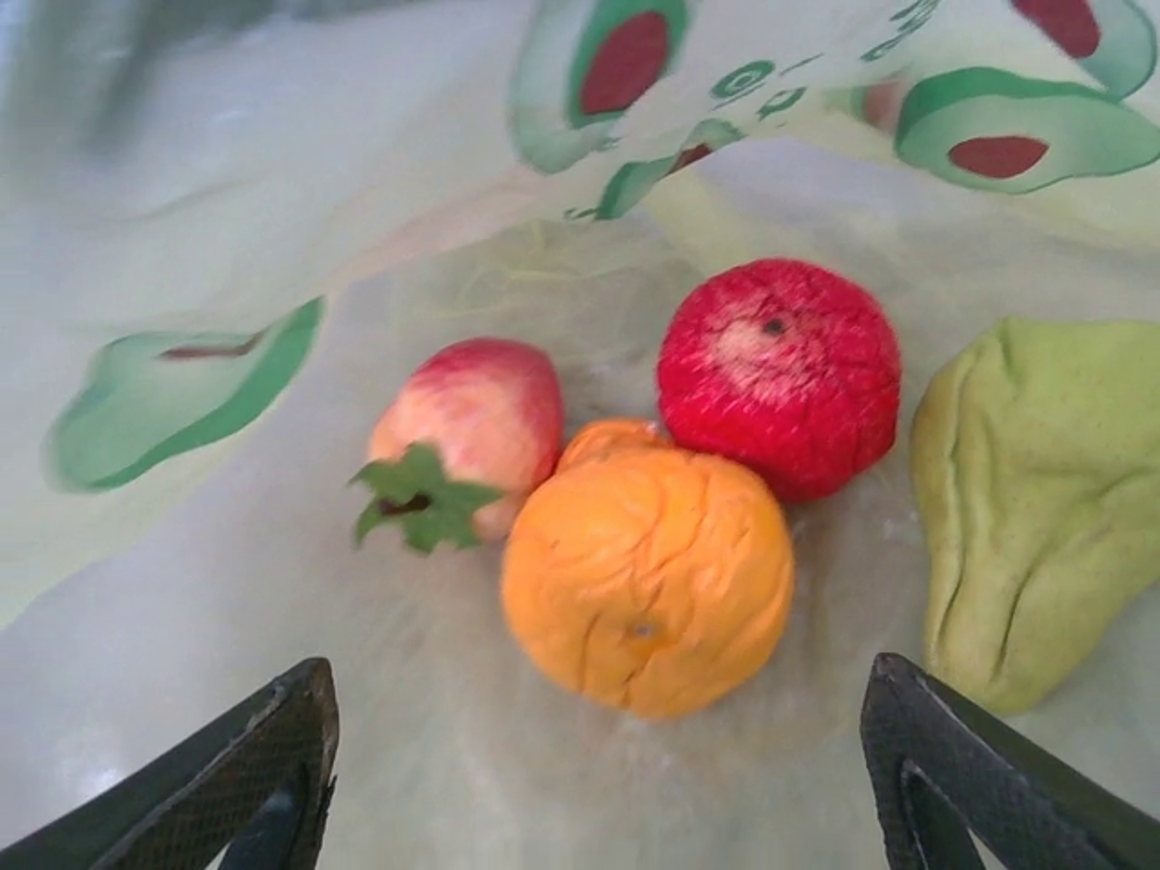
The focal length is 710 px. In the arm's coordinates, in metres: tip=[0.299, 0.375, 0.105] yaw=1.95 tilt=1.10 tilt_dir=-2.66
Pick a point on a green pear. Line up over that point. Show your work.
Green pear: at (1034, 508)
Spot straight below the gripper: (683, 808)
Error right in the picture: about 0.084 m
Error up in the picture: about 0.049 m
Picture right, in the arm's axes = (cos(yaw), sin(yaw)) = (cos(1.95), sin(1.95)) = (-0.370, 0.929)
Picture up, in the arm's axes = (-sin(yaw), cos(yaw)) = (-0.929, -0.370)
Move = error right * picture right + error up * picture up = 0.084 * (-0.370, 0.929) + 0.049 * (-0.929, -0.370) = (-0.077, 0.060) m
Goal = tip + move = (0.299, 0.375) + (-0.077, 0.060) = (0.222, 0.435) m
Distance to move = sqrt((-0.077)^2 + 0.060^2) = 0.098 m
Lined up before the move (within 0.02 m)? 0.098 >= 0.02, so no
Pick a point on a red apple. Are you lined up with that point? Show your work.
Red apple: at (778, 376)
Spot straight below the gripper: (683, 808)
Error right in the picture: about 0.035 m
Error up in the picture: about 0.082 m
Picture right, in the arm's axes = (cos(yaw), sin(yaw)) = (cos(1.95), sin(1.95)) = (-0.370, 0.929)
Picture up, in the arm's axes = (-sin(yaw), cos(yaw)) = (-0.929, -0.370)
Move = error right * picture right + error up * picture up = 0.035 * (-0.370, 0.929) + 0.082 * (-0.929, -0.370) = (-0.089, 0.002) m
Goal = tip + move = (0.299, 0.375) + (-0.089, 0.002) = (0.210, 0.377) m
Distance to move = sqrt((-0.089)^2 + 0.002^2) = 0.089 m
Lined up (within 0.02 m)? 0.089 >= 0.02, so no
